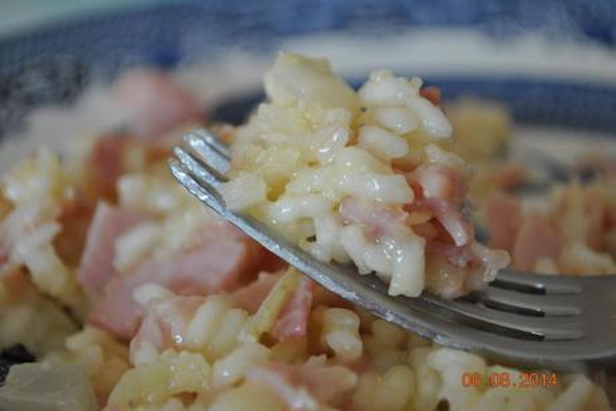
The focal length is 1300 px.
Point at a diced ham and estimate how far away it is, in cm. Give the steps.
Position in the image: (181, 276)
Endpoints: (90, 317), (255, 242)
Size in the image = √((255 − 90)² + (317 − 242)²) = 181 px
Physical size ≈ 2.3 cm
Depth = focal length × physical size / size in the image = 1300 × 2.3 / 181 = 16.5 cm
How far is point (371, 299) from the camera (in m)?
0.15
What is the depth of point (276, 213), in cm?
14.9
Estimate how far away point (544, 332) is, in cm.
15.3
